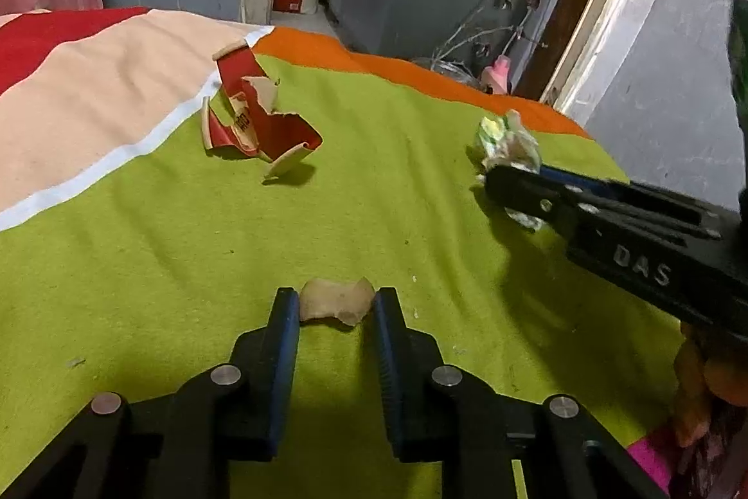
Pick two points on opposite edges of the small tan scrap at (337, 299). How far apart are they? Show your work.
Physical size ≈ 1.4 cm
Endpoints: (337, 281), (337, 321)
Size in the image = 321 - 281 = 40 px
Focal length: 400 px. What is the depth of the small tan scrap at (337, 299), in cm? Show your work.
Distance from the camera = focal length * physical size / size in the image = 400 * 1.4 / 40 = 14.0 cm
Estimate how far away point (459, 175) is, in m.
0.19
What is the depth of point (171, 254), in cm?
12.0
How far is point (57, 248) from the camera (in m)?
0.10
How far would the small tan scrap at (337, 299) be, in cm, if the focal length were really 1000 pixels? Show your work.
Distance from the camera = focal length * physical size / size in the image = 1000 * 1.4 / 40 = 35.0 cm
